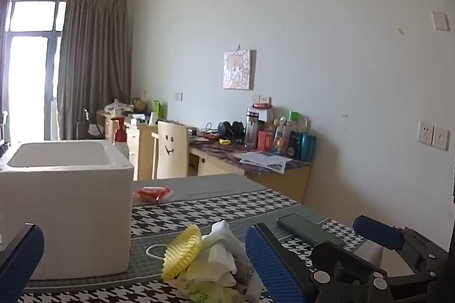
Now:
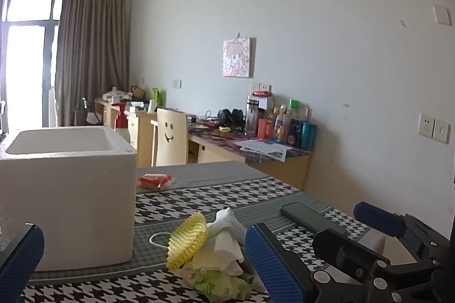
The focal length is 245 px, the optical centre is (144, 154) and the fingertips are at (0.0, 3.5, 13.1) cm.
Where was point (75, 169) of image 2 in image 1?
[73, 183]
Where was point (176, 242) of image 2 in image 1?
[171, 254]
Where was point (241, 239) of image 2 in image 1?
[236, 250]
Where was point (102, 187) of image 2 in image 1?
[99, 200]
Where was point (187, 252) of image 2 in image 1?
[181, 264]
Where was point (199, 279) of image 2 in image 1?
[193, 289]
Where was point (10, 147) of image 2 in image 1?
[11, 160]
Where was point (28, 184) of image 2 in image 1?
[28, 196]
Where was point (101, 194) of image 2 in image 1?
[98, 207]
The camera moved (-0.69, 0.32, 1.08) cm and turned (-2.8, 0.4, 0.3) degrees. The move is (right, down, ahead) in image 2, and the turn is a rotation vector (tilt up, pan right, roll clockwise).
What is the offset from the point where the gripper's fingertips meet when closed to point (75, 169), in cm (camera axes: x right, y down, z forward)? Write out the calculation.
In image 1: (73, 183)
Lens distortion: small
Corrected for the turn = (73, 183) rotated by (2.8, -0.4, -0.3) degrees = (72, 171)
Parallax in x = 72 - 75 = -3 px, too small to triangulate
Depth by eye ≈ 25.3 cm
Right of the camera ≈ -7.4 cm
Down from the camera ≈ 1.7 cm
From the fingertips = (right, down, depth) - fingertips = (-7.4, 1.7, 25.3) - (0.0, 3.5, 13.1) = (-7.4, -1.8, 12.2) cm
If I closed now, would that point be between the fingertips? no
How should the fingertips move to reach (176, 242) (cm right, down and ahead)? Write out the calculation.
In image 1: (171, 254)
Lens distortion: small
Corrected for the turn = (171, 254) rotated by (2.8, -0.4, -0.3) degrees = (169, 240)
Parallax in x = 169 - 176 = -7 px, too small to triangulate
Depth by eye ≈ 30.0 cm
Right of the camera ≈ 4.2 cm
Down from the camera ≈ 11.4 cm
From the fingertips = (right, down, depth) - fingertips = (4.2, 11.4, 30.0) - (0.0, 3.5, 13.1) = (4.2, 7.9, 16.9) cm
If I closed now, would that point be between the fingertips? no
